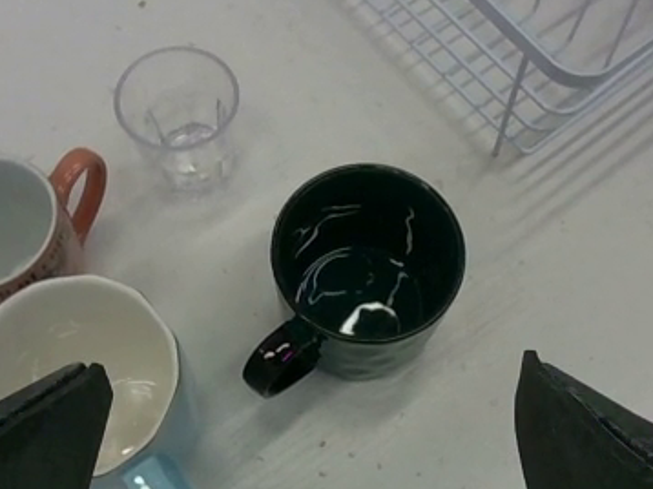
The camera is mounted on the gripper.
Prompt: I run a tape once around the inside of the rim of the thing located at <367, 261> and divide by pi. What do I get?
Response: 8.2 cm

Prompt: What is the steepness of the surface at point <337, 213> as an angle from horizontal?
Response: 84°

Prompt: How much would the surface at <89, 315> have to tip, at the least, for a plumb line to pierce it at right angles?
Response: 44°

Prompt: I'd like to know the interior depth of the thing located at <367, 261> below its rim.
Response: 8.1 cm

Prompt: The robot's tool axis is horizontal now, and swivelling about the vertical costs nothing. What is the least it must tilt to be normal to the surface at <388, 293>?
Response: 79°

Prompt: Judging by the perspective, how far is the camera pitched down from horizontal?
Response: 66°

